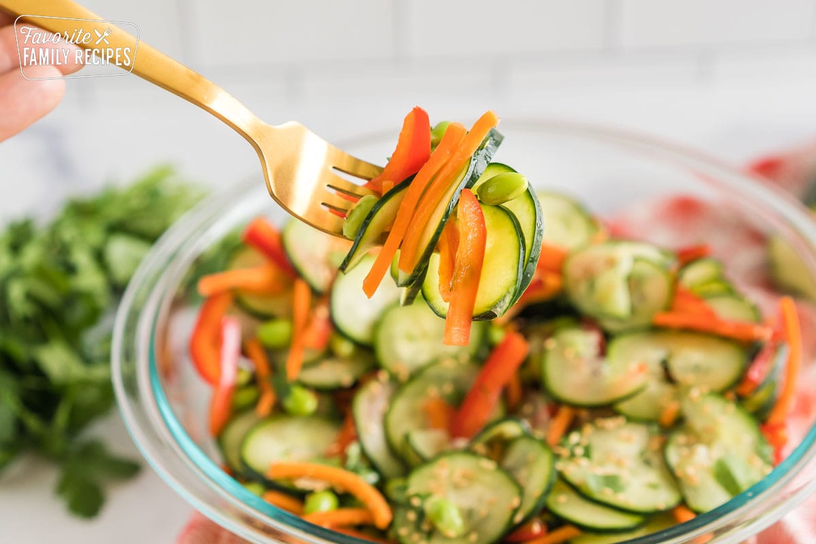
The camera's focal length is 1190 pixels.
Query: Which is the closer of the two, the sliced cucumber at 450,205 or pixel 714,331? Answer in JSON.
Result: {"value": "sliced cucumber at 450,205"}
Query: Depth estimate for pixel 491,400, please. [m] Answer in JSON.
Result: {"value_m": 0.422}
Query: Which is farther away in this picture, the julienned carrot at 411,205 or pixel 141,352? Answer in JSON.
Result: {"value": "pixel 141,352"}
